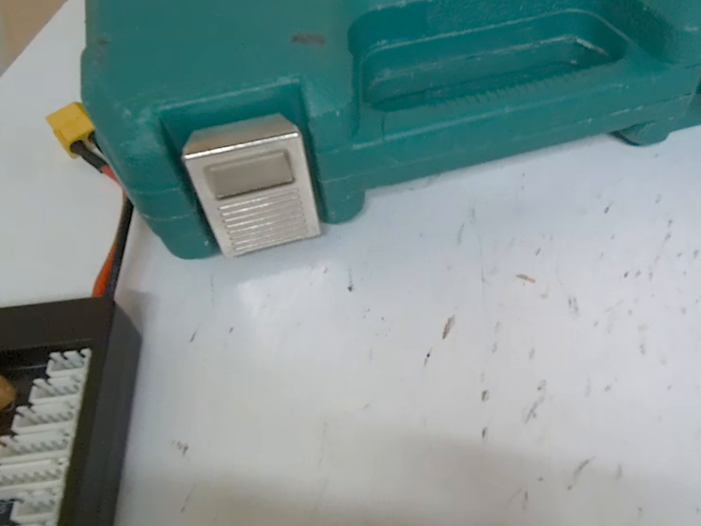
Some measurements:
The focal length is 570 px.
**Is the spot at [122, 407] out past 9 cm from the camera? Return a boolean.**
true

